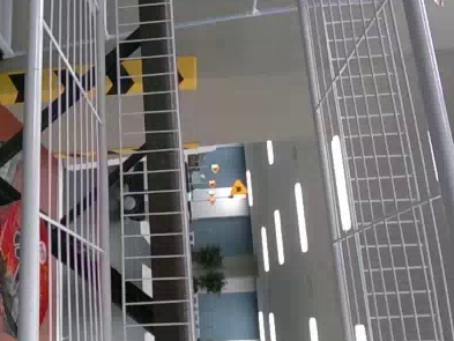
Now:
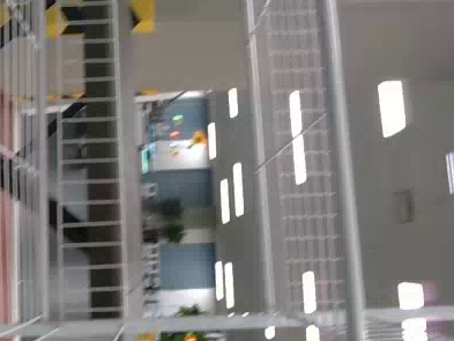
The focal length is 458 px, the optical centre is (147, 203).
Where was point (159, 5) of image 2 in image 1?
[200, 62]
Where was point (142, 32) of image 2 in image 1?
[187, 90]
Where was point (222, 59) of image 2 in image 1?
[264, 111]
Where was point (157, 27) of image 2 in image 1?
[200, 83]
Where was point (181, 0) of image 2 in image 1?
[223, 56]
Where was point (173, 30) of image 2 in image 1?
[215, 85]
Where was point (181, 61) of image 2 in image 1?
[223, 114]
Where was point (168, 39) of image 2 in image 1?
[209, 94]
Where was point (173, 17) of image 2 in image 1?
[216, 73]
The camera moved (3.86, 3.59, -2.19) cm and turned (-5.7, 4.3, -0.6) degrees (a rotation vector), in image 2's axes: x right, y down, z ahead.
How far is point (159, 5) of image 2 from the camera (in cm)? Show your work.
Match in image 1: (200, 62)
Lens distortion: small
Without the rotation = (200, 62) rotated by (5.7, -4.3, 0.6) degrees = (168, 12)
Parallax in x = 168 − 159 = 9 px, too small to triangulate
Depth ≈ 166.9 cm
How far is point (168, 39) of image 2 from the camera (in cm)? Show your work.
Match in image 1: (209, 94)
Lens distortion: small
Without the rotation = (209, 94) rotated by (5.7, -4.3, 0.6) degrees = (177, 46)
Parallax in x = 177 − 168 = 9 px, too small to triangulate
Depth ≈ 184.5 cm
